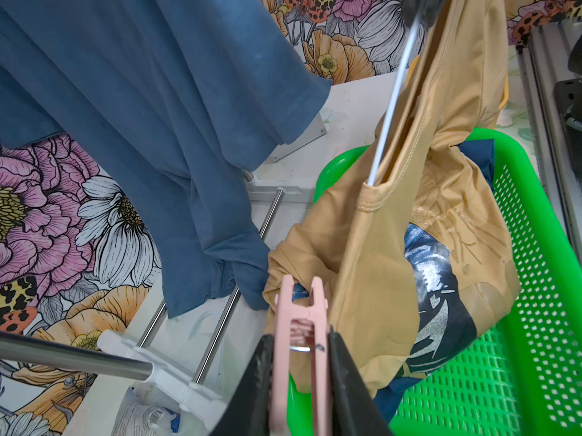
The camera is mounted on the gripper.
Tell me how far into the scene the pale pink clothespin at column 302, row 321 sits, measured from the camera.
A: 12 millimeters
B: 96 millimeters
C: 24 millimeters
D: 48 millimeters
B
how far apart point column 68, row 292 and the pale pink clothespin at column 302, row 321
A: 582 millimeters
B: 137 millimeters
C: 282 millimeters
A
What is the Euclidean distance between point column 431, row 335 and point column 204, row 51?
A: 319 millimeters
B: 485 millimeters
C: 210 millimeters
A
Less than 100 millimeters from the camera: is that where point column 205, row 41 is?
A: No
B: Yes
A
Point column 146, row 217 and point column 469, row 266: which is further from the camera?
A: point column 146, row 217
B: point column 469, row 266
A
